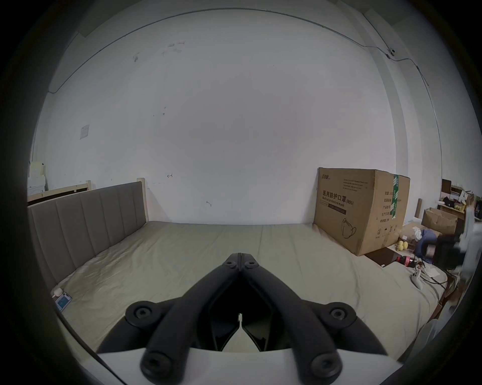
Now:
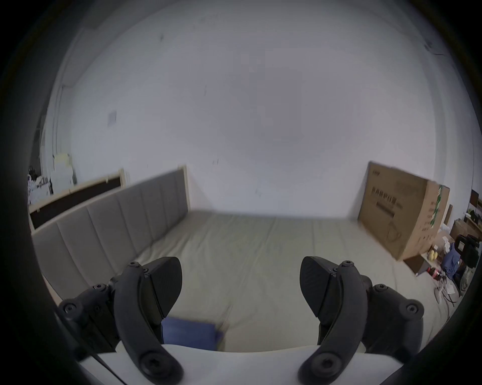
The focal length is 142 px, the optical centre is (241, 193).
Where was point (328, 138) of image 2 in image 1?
[273, 147]
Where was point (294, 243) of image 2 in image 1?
[240, 245]
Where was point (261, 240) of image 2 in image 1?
[208, 244]
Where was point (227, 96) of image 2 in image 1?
[182, 114]
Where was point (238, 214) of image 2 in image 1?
[191, 223]
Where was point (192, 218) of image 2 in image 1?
[148, 227]
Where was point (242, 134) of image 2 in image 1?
[193, 148]
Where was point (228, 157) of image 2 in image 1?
[180, 169]
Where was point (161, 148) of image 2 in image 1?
[123, 161]
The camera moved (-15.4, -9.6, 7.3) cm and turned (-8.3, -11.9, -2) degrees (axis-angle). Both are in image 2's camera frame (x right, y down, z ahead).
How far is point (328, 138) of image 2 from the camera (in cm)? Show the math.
Same point in image 1: (273, 147)
Lens distortion: too large to triangulate
Estimated depth ≈ 87.4 cm
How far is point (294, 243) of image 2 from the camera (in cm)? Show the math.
Same point in image 1: (240, 245)
Lens distortion: too large to triangulate
Estimated depth ≈ 76.6 cm
